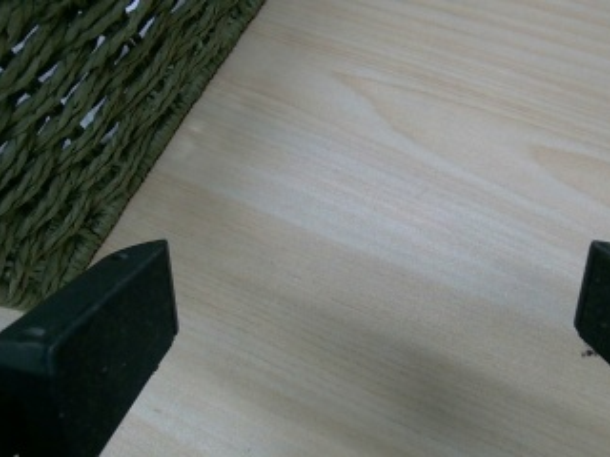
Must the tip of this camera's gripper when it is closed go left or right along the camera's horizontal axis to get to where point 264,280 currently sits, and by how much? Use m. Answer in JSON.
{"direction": "left", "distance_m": 0.032}

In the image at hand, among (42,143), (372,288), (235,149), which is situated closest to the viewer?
(42,143)

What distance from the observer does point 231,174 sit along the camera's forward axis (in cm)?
16.5

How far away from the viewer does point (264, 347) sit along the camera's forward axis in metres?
0.140

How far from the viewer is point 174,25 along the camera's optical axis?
14.8cm

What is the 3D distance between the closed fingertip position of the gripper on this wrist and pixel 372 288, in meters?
0.035

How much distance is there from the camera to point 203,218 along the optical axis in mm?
160

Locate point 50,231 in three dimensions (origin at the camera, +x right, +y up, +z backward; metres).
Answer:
(-0.080, -0.001, -0.137)

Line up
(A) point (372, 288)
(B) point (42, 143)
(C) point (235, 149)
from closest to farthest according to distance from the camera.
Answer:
1. (B) point (42, 143)
2. (A) point (372, 288)
3. (C) point (235, 149)

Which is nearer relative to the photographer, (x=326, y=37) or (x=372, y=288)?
(x=372, y=288)

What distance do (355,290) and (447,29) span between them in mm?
125

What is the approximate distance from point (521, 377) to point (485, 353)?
0.043 ft

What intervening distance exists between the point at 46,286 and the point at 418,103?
152 mm

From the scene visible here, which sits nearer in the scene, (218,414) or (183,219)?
(218,414)

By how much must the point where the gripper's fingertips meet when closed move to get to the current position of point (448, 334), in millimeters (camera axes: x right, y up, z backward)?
(30, -29, -24)

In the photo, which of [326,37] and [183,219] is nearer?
[183,219]

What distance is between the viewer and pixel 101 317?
0.066m

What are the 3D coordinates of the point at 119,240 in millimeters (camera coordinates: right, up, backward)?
(-69, -5, -160)

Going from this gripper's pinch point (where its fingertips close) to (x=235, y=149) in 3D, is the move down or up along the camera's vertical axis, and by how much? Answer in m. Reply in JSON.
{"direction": "up", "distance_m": 0.038}

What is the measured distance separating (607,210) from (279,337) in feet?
0.419

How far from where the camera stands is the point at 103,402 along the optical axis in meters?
0.067

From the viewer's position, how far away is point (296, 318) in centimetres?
14.2

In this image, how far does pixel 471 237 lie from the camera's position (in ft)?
0.478

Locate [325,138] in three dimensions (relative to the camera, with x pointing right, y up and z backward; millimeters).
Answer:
(8, 36, -167)

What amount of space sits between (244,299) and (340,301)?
0.033 metres

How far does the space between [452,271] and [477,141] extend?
0.055m

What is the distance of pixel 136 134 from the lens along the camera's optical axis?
15.3 cm
